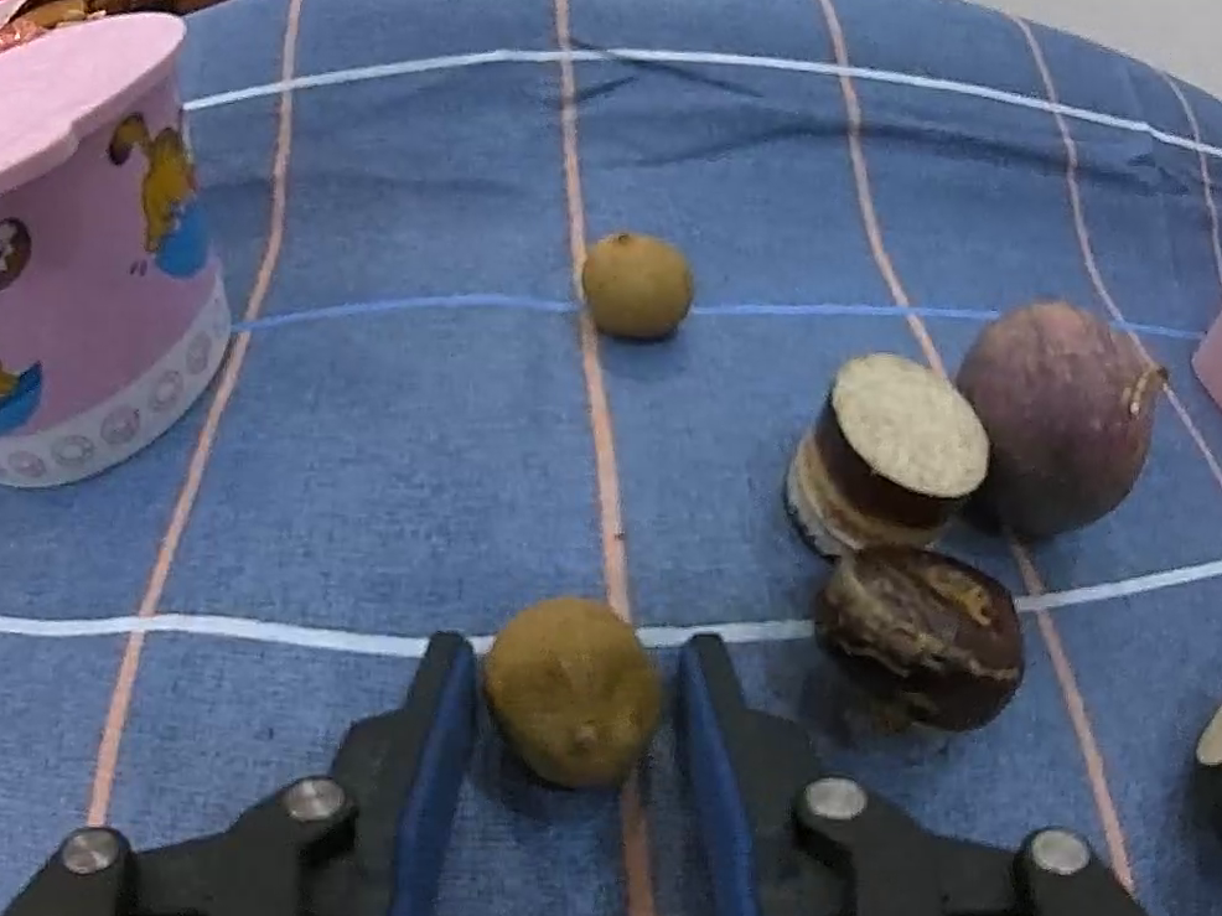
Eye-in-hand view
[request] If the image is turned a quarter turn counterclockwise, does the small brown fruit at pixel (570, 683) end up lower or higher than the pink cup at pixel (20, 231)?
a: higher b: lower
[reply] a
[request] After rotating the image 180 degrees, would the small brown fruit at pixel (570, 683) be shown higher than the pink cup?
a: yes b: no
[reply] a
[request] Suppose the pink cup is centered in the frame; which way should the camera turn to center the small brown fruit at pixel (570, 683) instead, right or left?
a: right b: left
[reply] a
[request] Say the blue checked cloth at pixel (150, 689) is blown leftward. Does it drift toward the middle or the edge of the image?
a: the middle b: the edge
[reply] b
